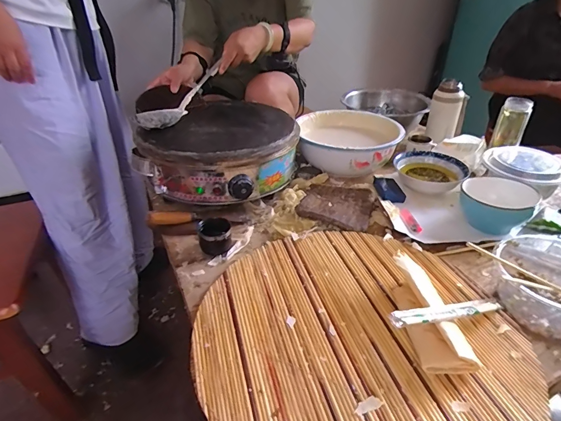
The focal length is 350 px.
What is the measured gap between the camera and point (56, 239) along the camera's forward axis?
85.8cm

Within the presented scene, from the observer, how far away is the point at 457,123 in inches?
40.71

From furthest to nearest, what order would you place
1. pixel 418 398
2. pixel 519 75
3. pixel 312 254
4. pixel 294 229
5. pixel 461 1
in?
pixel 461 1 → pixel 519 75 → pixel 294 229 → pixel 312 254 → pixel 418 398

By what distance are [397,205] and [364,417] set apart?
49.6 centimetres

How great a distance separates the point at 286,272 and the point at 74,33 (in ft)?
2.44

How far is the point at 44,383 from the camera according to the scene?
791 mm

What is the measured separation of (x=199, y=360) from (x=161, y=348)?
67.2 cm

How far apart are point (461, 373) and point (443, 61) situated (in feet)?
6.59

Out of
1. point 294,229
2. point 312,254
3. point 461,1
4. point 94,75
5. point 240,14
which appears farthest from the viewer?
point 461,1

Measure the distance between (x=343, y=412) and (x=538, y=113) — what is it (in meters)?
1.56

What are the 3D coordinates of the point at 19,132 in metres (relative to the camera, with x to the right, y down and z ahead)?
(-0.611, -0.183, 0.809)

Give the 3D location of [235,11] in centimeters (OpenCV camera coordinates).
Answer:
(-15.1, -66.5, 115.7)

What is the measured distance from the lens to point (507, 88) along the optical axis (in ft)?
4.87

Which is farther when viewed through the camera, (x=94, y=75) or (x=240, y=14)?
(x=240, y=14)

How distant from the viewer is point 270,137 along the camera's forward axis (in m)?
0.77

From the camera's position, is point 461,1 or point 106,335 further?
point 461,1

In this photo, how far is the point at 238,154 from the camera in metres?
0.71

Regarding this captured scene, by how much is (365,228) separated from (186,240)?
1.207 ft

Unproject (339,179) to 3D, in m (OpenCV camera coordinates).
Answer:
(0.158, -0.083, 0.924)

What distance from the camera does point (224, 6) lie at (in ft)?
3.77

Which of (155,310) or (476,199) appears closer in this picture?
(476,199)

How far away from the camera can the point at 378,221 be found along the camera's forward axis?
29.58 inches

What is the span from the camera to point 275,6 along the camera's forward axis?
120.0cm
